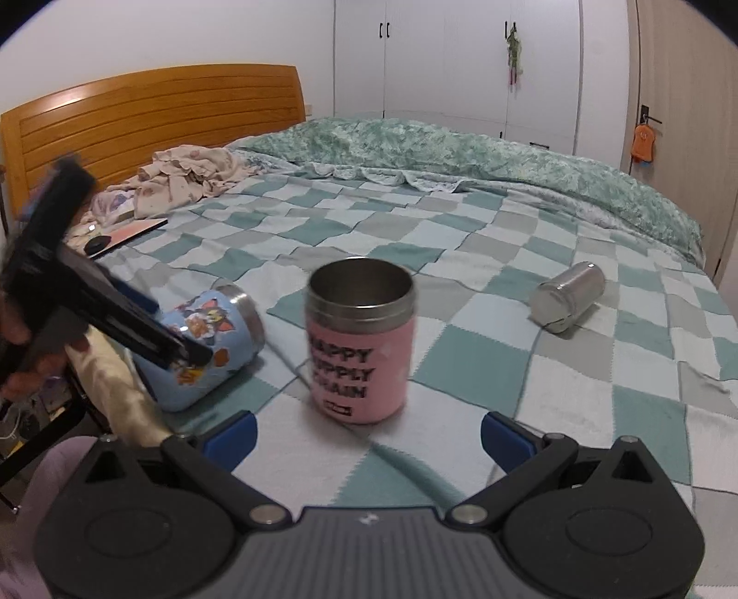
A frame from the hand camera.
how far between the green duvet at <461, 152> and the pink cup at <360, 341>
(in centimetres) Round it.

99

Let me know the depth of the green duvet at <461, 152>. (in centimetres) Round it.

96

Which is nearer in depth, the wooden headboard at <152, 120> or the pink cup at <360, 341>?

pink cup

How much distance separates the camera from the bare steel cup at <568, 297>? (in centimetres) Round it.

36

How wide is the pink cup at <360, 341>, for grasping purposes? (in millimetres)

74

